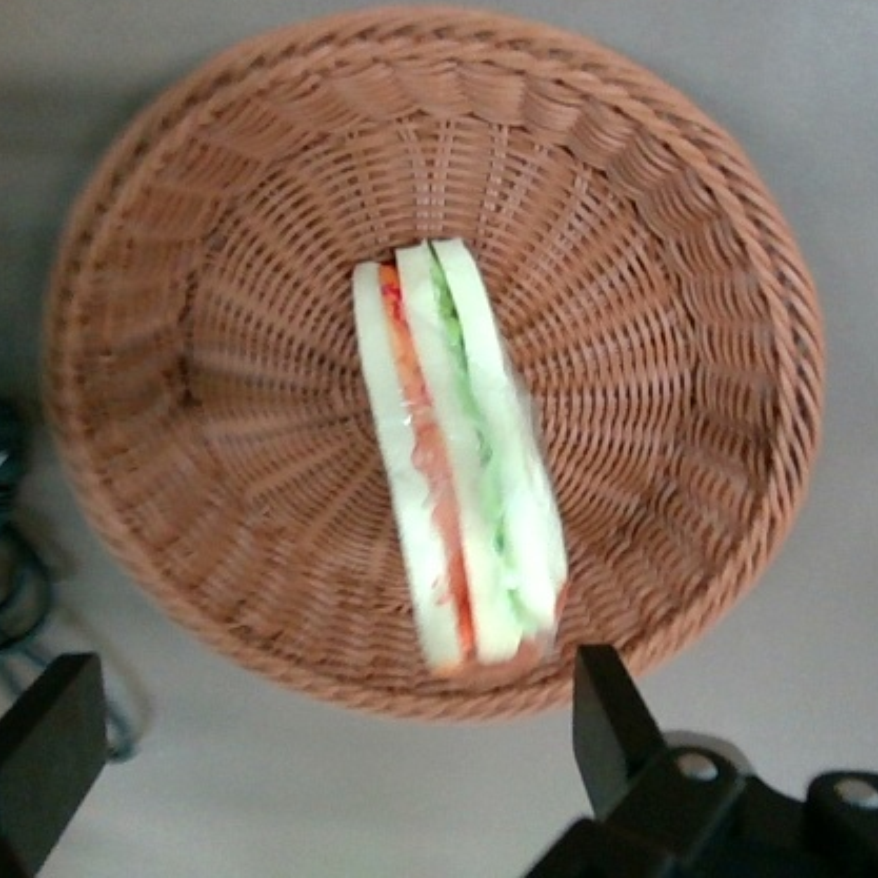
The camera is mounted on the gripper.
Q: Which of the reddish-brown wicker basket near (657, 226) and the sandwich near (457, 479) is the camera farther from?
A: The reddish-brown wicker basket.
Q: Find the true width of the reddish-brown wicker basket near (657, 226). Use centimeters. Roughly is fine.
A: 29 cm.
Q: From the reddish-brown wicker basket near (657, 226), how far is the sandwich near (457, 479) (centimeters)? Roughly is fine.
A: 13 cm.
